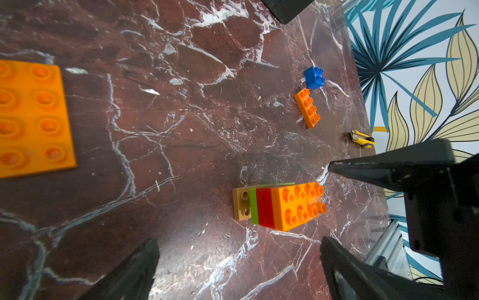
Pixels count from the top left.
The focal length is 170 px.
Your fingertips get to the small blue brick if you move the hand 14.4 cm to the right, 6.3 cm up and 28.6 cm forward.
